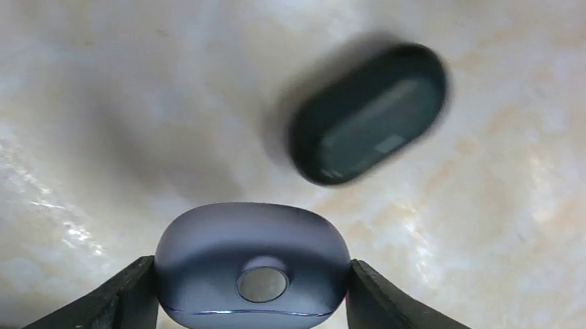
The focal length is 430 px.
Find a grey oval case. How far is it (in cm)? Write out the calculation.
Pixel: (250, 256)
Edge pixels: (156, 269), (349, 269)
Span in pixels = 349 − 156 = 193 px
Physical span ≈ 5.6 cm
Depth = focal length × physical span ÷ span in pixels = 430 × 5.6 ÷ 193 = 12.5 cm
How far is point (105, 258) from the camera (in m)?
0.180
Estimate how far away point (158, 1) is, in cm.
13.7
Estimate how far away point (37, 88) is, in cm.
14.0
